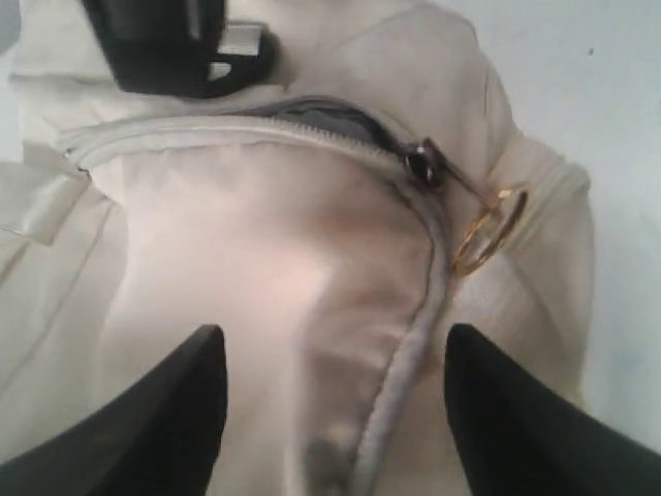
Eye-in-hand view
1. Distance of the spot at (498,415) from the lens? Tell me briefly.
The depth of the spot at (498,415) is 0.088 m.
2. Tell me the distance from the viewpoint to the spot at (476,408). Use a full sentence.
Measured from the camera, the spot at (476,408) is 0.098 m away.
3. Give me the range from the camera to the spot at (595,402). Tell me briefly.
The camera depth at the spot at (595,402) is 0.256 m.
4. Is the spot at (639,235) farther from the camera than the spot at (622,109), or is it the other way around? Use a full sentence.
Of the spot at (639,235) and the spot at (622,109), the more distant from the viewpoint is the spot at (622,109).
